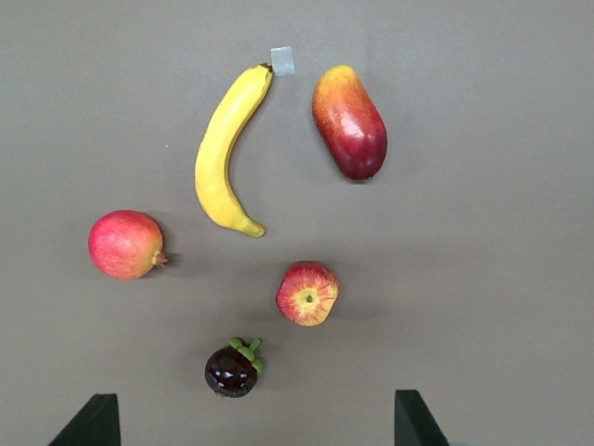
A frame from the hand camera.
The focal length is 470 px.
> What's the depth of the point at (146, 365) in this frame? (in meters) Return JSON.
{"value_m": 0.581}
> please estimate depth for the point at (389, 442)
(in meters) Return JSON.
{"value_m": 0.588}
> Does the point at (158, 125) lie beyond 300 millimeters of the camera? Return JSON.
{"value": true}
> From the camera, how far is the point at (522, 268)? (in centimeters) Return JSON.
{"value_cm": 54.8}
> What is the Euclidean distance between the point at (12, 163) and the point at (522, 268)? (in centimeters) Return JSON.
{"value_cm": 61.3}
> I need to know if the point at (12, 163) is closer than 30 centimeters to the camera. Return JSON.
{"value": false}
